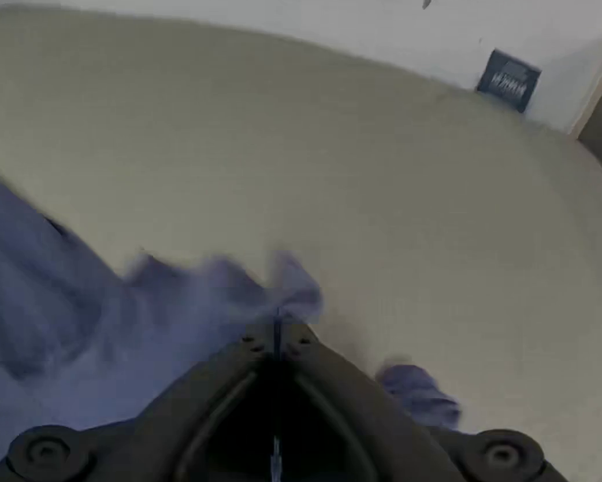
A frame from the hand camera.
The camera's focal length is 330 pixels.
**If I'm looking through this camera, how far away is the spot at x=297, y=213, in millimetres?**
The distance from the camera to the spot at x=297, y=213 is 423 millimetres.

**The spot at x=52, y=118 from the spot at x=174, y=36, distance, in millimetres?**
Going straight from the spot at x=52, y=118 to the spot at x=174, y=36 covers 485 millimetres.

**Which object lies further away from the lens, the spot at x=315, y=242 or the spot at x=211, y=22?**
Of the spot at x=315, y=242 and the spot at x=211, y=22, the more remote from the camera is the spot at x=211, y=22.

**How far does the spot at x=237, y=90 lie from the point of view of this shot, in millimetres?**
The depth of the spot at x=237, y=90 is 621 millimetres.

**Is it the spot at x=174, y=36 or the spot at x=52, y=118 that's closer to the camera?**
Between the spot at x=52, y=118 and the spot at x=174, y=36, the nearer to the camera turns out to be the spot at x=52, y=118.

**Report the depth value at the spot at x=455, y=120. [millimetres]**
In camera coordinates, the spot at x=455, y=120 has a depth of 751 millimetres.

